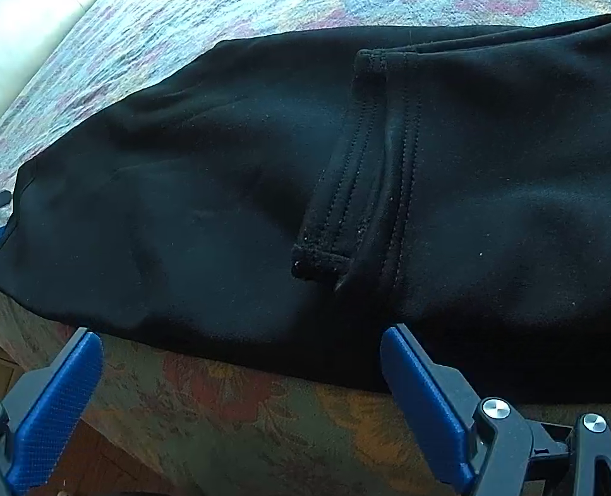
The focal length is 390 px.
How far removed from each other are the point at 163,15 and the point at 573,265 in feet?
2.23

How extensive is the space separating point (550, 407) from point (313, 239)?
0.11m

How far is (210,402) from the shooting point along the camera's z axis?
0.18m

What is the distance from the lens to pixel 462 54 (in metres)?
0.16

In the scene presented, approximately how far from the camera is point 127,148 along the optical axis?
0.31m

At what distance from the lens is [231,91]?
0.881ft

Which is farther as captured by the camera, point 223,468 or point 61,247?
point 61,247

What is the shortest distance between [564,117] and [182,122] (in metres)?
0.25

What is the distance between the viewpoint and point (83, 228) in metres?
0.27

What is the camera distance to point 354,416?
0.15 meters

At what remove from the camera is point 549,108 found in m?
0.13

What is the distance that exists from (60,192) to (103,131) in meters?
0.07

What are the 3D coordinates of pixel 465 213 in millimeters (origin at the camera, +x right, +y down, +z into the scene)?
(60, -12, 136)

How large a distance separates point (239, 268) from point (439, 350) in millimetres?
99

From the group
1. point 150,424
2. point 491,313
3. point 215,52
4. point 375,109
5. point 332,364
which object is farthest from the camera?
point 215,52

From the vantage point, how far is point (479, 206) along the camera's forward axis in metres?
0.14

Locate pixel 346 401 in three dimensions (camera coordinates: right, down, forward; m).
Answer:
(0.018, 0.063, 0.152)

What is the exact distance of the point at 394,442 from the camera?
13.8 centimetres

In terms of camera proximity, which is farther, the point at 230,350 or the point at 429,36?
the point at 429,36

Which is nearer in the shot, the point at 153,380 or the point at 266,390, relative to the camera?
the point at 266,390

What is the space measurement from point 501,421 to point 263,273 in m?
0.12

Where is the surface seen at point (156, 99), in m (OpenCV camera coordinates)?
(-0.129, -0.131, 0.308)

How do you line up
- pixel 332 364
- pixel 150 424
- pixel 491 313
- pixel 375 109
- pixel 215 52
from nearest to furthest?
pixel 491 313, pixel 332 364, pixel 375 109, pixel 150 424, pixel 215 52
